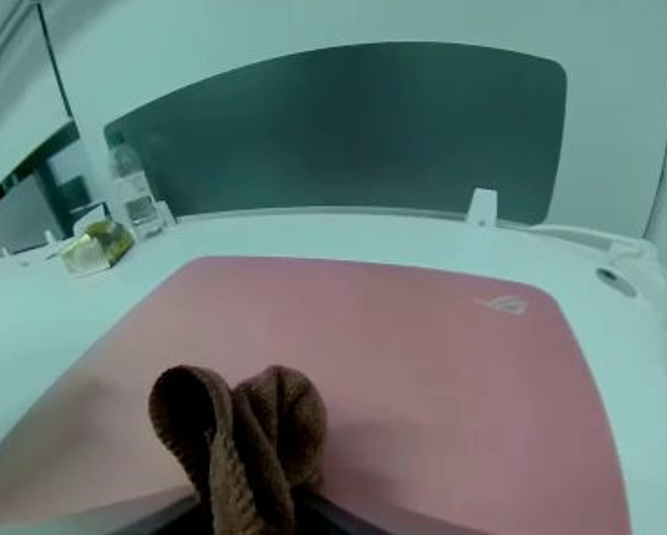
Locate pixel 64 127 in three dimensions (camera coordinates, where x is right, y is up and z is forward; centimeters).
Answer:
(-100.7, 66.8, 77.5)

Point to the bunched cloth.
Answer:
[241,452]

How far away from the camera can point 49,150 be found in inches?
37.49

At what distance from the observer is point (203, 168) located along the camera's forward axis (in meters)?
0.485

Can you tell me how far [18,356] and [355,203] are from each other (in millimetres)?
547

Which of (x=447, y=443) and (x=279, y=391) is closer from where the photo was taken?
(x=279, y=391)

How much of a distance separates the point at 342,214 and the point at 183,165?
316 mm

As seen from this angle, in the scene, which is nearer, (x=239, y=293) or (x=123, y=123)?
(x=239, y=293)

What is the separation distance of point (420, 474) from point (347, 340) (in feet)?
0.365

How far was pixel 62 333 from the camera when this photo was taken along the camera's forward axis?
0.743 ft

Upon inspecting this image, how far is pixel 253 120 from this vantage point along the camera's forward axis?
43.0 cm

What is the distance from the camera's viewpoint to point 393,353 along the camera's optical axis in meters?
0.200

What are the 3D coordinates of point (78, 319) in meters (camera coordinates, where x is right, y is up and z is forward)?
(-0.324, -0.047, 0.253)

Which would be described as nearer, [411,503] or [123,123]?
[411,503]

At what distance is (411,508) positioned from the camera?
0.342 ft

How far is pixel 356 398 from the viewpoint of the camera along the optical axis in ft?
0.539

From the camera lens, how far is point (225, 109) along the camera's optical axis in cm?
42.5

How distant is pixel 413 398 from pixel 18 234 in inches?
55.41
